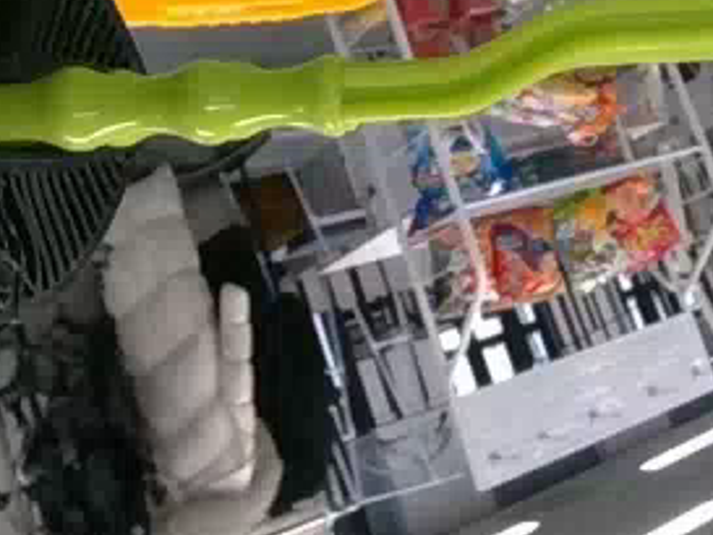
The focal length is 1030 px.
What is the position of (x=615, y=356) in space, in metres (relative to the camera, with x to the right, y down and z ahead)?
(0.593, 0.200, 2.358)

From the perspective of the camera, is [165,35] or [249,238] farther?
[249,238]

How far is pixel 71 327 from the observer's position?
3.530 meters

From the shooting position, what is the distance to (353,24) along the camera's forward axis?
2.228 meters

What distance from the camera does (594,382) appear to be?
231.6 centimetres

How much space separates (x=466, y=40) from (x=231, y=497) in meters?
2.144

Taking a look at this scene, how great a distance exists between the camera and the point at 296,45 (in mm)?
3506

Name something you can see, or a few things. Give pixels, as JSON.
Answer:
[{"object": "green handle", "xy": [659, 27]}]

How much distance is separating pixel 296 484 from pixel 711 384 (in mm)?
1862

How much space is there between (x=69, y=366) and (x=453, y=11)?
6.285 feet

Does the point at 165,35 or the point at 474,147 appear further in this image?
the point at 165,35

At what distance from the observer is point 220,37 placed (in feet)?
10.724

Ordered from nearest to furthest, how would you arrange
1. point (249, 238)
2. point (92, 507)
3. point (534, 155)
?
point (534, 155) → point (92, 507) → point (249, 238)

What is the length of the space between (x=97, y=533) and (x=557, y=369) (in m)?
1.905

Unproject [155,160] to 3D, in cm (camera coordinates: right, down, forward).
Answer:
(-78.7, -43.1, 411.6)

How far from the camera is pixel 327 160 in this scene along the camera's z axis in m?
4.672

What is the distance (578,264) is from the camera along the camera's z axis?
2.345m

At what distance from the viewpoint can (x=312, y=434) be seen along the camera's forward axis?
3894mm
